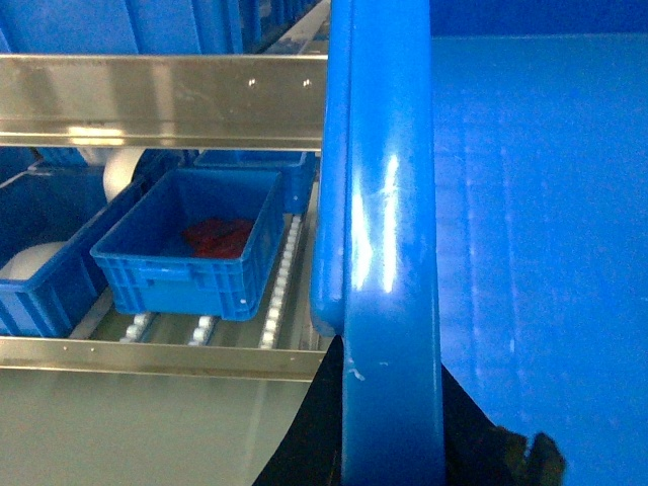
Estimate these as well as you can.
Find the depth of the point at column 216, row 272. I'd estimate 79 cm.
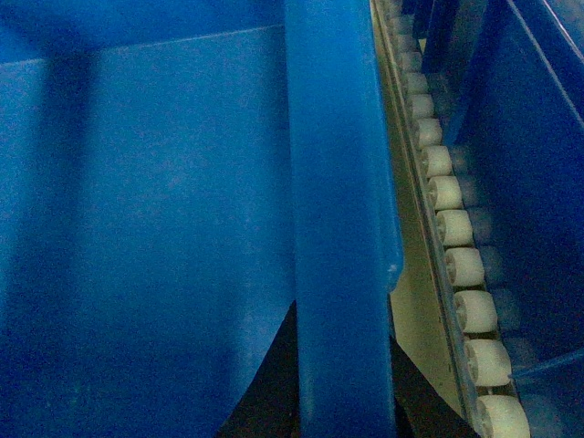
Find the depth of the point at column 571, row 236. I'd estimate 16 cm.
